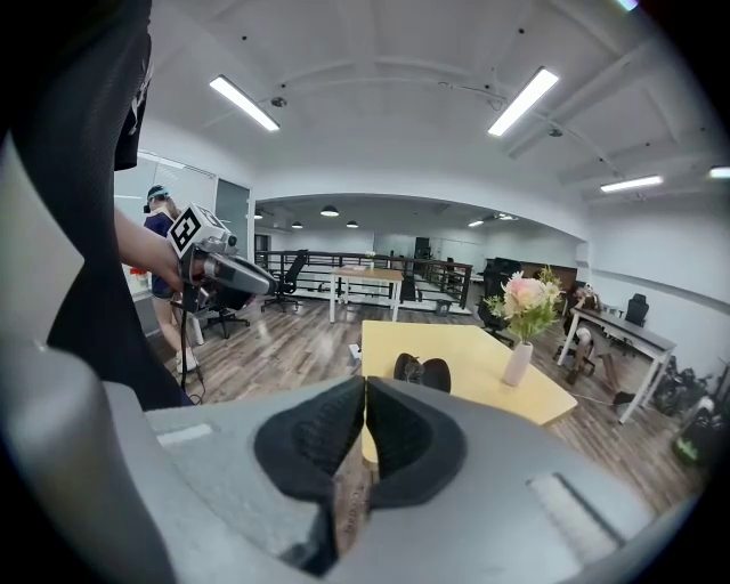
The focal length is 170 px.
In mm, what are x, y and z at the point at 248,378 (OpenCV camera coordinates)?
(-1024, 744, 1219)

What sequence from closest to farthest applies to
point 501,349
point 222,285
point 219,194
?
1. point 222,285
2. point 501,349
3. point 219,194

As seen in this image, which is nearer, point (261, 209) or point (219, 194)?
point (219, 194)

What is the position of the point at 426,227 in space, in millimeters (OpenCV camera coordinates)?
(1816, -1982, 4949)

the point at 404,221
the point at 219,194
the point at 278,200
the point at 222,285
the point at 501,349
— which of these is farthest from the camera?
the point at 404,221

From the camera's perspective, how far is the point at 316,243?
5423 mm

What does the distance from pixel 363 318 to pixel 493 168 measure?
153.96 inches

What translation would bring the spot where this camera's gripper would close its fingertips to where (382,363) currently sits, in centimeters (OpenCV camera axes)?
(5.4, 16.0, 38.4)

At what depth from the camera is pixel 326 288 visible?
3.890 meters

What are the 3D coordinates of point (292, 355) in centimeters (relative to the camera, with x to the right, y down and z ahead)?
(-77.5, 66.2, 165.4)

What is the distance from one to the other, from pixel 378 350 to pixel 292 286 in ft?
8.684

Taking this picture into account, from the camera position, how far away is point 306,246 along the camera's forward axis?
5.493m

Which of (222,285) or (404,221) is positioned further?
(404,221)

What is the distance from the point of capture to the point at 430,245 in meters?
5.003

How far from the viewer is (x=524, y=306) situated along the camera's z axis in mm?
293

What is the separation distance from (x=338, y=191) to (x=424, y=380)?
351.0 centimetres

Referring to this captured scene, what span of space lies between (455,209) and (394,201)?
1951 millimetres

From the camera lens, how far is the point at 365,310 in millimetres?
3136

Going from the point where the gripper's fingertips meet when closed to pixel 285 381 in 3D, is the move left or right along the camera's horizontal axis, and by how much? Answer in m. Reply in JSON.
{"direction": "left", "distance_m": 0.676}

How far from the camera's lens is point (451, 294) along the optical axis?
373.1 centimetres

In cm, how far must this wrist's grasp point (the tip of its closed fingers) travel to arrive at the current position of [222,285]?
27.6

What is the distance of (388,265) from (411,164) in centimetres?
201.9

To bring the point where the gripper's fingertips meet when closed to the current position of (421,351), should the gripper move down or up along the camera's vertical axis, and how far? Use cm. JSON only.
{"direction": "down", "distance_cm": 15.6}

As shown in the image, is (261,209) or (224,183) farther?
(261,209)

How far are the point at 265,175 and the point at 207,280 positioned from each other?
4.258 metres

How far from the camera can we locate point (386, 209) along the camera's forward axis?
4.911 meters

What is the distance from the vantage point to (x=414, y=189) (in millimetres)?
2896
